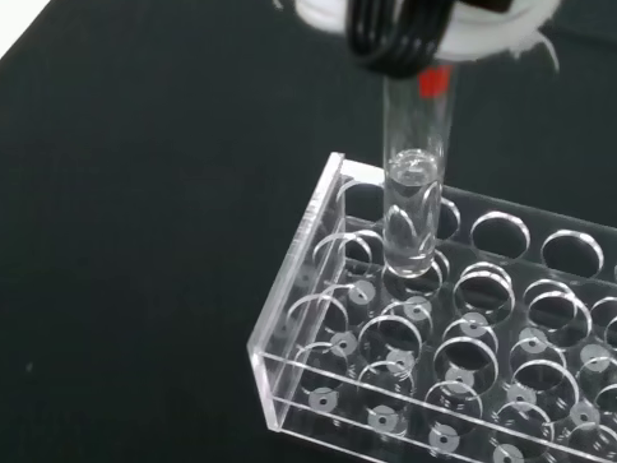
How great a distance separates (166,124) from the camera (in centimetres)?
38.7

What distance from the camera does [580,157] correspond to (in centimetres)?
36.7

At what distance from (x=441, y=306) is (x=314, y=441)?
76mm

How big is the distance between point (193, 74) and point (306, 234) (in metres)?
0.176

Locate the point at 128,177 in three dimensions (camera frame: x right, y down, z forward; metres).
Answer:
(-0.084, -0.025, 0.369)

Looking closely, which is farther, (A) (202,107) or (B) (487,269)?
(A) (202,107)

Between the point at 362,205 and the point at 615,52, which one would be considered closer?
the point at 362,205

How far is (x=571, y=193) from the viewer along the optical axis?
1.167 feet

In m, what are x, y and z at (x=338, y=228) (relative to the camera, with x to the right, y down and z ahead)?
(0.012, -0.001, 0.307)

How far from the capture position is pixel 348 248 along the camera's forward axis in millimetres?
337

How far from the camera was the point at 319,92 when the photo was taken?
1.297 feet

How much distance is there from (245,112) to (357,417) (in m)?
0.167

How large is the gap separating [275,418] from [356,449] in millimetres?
33

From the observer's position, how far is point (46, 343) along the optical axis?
32.3cm

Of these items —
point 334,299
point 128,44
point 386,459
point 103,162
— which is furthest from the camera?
point 128,44

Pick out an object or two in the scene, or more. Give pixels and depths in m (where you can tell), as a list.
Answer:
- test tube [412,198]
- rack [502,356]: 0.309 m

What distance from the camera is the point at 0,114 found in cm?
39.4

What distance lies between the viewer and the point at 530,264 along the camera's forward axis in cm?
33.0
